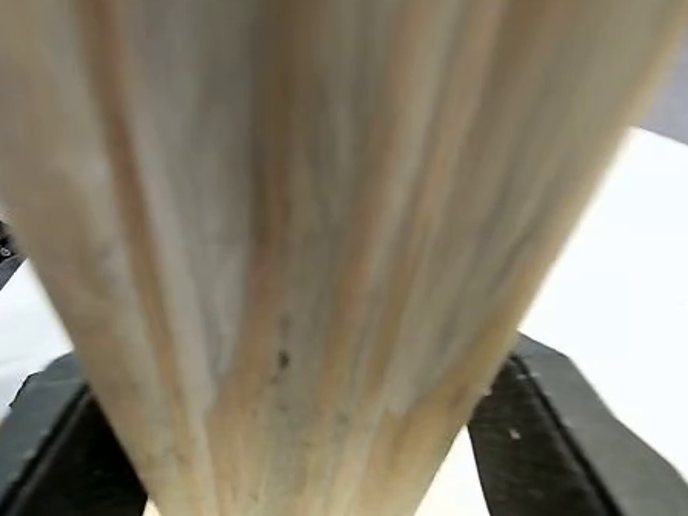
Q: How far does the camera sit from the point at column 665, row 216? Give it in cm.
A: Somewhere near 40.3 cm.
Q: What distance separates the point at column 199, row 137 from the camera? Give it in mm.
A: Roughly 49 mm.
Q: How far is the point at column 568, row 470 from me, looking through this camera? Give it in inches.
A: I'd estimate 2.3 in.
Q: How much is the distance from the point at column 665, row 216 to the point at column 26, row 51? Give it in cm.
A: My estimate is 45.6 cm.
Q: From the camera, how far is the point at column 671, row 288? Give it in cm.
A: The depth is 32.2 cm.
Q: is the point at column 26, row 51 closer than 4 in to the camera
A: Yes
